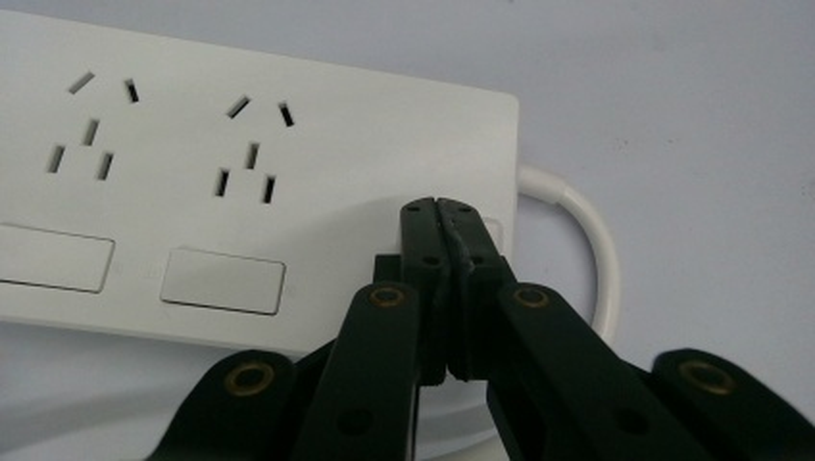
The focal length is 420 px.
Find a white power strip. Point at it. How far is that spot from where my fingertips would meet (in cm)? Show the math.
Where the fingertips would meet: pixel (445, 254), depth ≈ 11.2 cm
White power strip: pixel (214, 168), depth ≈ 11.5 cm
Ahead = object depth − fingertip depth = 11.5 − 11.2 = 0.3 cm
Right of the fingertips ≈ -6.4 cm
Down from the fingertips ≈ -2.4 cm
Total distance = √(ahead² + right² + down²) = √(0.3² + (-6.4)² + (-2.4)²) = 6.8 cm
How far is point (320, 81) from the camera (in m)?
0.125
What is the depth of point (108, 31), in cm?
12.1
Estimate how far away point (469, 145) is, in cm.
12.5
